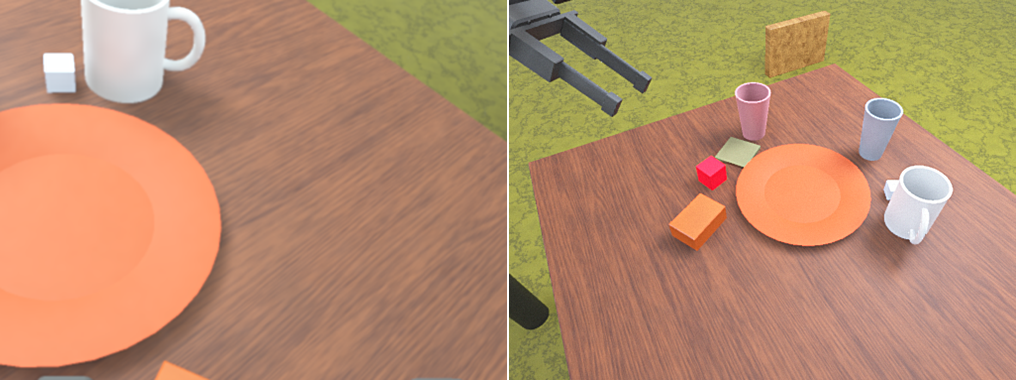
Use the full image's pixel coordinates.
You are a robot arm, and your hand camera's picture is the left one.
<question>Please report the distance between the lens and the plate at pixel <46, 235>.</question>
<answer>About 0.401m.</answer>
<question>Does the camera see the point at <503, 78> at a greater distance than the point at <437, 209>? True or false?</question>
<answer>True.</answer>
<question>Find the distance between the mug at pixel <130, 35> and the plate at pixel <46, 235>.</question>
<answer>About 0.185m.</answer>
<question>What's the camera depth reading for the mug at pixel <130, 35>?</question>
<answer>About 0.462m.</answer>
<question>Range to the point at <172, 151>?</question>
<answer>About 0.470m.</answer>
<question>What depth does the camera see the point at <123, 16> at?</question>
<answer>About 0.448m.</answer>
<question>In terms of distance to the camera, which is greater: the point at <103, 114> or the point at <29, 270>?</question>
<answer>The point at <103, 114>.</answer>
